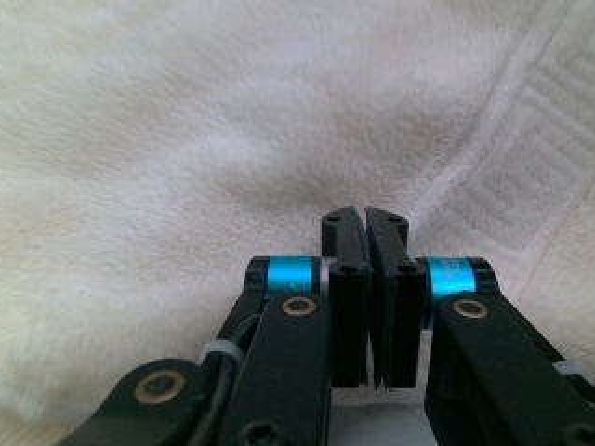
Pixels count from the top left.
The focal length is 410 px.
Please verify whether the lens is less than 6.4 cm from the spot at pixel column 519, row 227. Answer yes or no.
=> No.
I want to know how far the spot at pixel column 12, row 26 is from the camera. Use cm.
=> Approximately 21.4 cm.
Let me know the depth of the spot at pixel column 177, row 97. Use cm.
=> Approximately 18.1 cm.
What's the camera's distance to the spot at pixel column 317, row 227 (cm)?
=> Approximately 13.7 cm.
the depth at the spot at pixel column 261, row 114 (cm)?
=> Approximately 17.4 cm.
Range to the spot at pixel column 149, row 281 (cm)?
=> Approximately 13.6 cm.
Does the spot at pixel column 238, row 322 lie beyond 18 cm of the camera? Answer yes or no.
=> No.
